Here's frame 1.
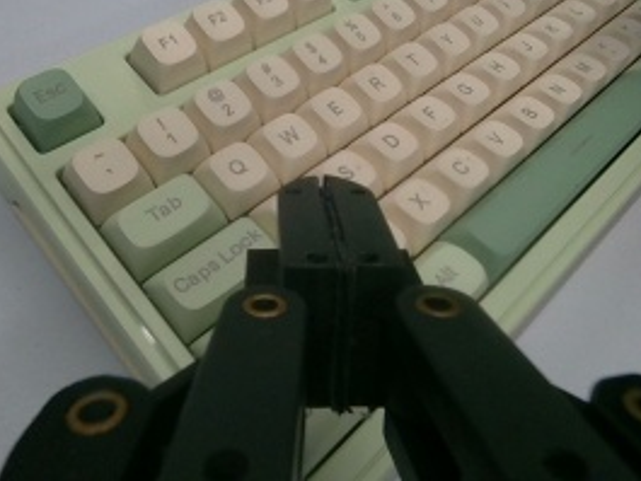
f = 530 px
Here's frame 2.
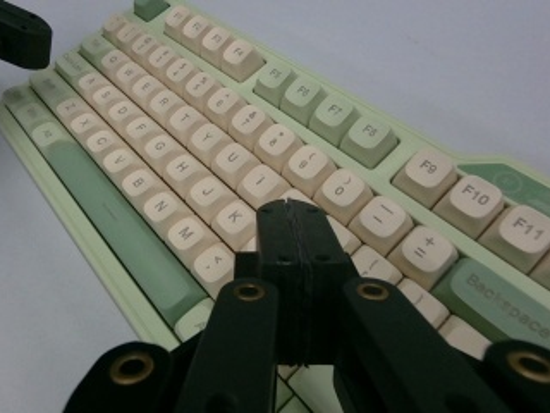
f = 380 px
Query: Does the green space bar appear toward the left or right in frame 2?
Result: left
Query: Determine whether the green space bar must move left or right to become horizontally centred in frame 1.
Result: left
